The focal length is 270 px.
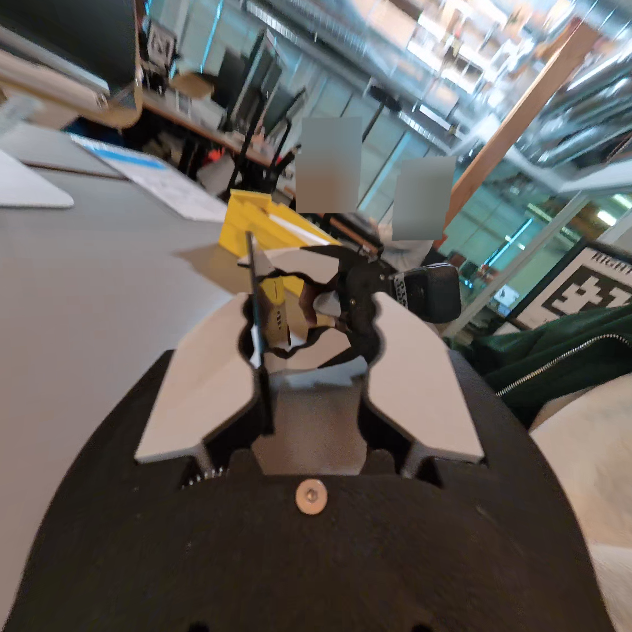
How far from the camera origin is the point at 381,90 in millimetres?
2730

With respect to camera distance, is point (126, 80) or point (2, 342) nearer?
point (2, 342)

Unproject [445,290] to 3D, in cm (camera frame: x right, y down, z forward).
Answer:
(9.4, -1.9, 19.3)

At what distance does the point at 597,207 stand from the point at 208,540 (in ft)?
15.82

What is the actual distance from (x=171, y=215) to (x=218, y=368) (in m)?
0.54

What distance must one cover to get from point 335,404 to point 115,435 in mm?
289

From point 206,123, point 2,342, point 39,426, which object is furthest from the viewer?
point 206,123

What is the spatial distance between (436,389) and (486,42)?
5250 mm

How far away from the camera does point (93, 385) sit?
0.645 ft

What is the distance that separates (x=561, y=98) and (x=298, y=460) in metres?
3.44

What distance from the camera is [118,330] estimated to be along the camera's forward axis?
0.24m

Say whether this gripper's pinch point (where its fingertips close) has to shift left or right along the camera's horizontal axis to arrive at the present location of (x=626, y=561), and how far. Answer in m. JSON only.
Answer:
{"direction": "right", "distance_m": 0.233}

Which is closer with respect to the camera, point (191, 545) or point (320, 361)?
point (191, 545)

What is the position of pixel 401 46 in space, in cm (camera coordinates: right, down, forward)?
(116.2, -366.5, 360.7)

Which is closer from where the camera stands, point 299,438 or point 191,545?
point 191,545

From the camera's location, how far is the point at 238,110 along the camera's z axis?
1103 millimetres

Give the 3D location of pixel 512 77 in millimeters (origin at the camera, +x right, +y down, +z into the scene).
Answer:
(2260, -2736, 3046)

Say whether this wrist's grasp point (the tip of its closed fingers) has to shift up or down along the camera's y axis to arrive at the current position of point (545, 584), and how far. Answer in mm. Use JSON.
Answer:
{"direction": "down", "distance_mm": 52}

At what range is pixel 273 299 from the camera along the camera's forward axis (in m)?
0.17

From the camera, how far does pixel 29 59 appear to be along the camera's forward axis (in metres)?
0.24

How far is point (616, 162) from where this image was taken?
2857 millimetres

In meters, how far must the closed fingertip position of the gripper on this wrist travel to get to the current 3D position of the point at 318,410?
0.20

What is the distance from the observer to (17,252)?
252 millimetres

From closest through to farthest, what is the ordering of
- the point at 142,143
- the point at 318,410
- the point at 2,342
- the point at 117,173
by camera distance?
the point at 2,342 < the point at 318,410 < the point at 117,173 < the point at 142,143

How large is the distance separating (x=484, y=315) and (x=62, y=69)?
18.780 feet

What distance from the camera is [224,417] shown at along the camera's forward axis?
2.69 inches

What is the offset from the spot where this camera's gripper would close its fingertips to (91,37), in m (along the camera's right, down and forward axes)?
(-0.231, -0.279, 0.130)
